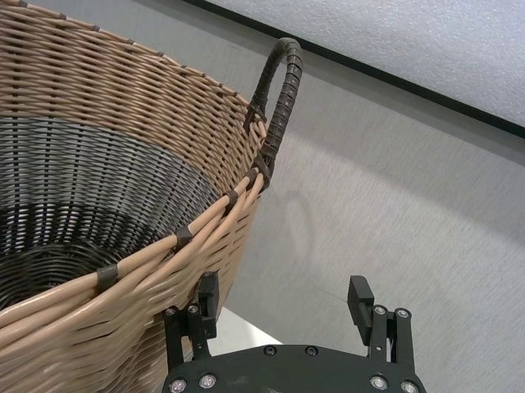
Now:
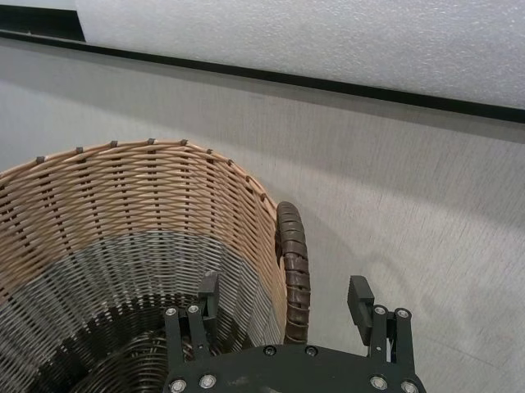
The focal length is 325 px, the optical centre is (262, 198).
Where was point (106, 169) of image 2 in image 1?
[81, 49]
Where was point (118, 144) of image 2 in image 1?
[100, 30]
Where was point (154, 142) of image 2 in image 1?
[133, 44]
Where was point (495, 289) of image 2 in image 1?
[384, 242]
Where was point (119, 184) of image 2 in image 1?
[90, 68]
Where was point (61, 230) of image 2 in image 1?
[15, 87]
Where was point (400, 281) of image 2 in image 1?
[314, 234]
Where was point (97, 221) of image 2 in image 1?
[54, 96]
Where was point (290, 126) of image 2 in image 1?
[256, 78]
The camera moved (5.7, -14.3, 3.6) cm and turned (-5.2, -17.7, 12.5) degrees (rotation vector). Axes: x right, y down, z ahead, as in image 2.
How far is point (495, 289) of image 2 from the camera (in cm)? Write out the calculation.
Match in image 1: (384, 242)
Lens distortion: small
With the camera's turn undone = (384, 242) rotated by (5.2, 17.7, -12.5) degrees = (522, 173)
Disparity in y = 173 − 289 = -116 px
Pixels from centre = 173 − 198 = -25 px
Depth = (focal length × move down − pixels from centre × move ahead) ÷ disparity = (325 × (-14.3) − (-25) × 3.6) ÷ (-116) = (-4647.5 − (-90)) ÷ (-116) = -4557.5 ÷ (-116) = 39.3 cm
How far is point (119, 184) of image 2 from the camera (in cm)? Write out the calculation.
Match in image 1: (90, 68)
Lens distortion: small
With the camera's turn undone = (90, 68) rotated by (5.2, 17.7, -12.5) degrees = (175, 77)
Disparity in y = 77 − 184 = -107 px
Pixels from centre = 77 − 198 = -121 px
Depth = (focal length × move down − pixels from centre × move ahead) ÷ disparity = (325 × (-14.3) − (-121) × 3.6) ÷ (-107) = (-4647.5 − (-435.6)) ÷ (-107) = -4211.9 ÷ (-107) = 39.4 cm
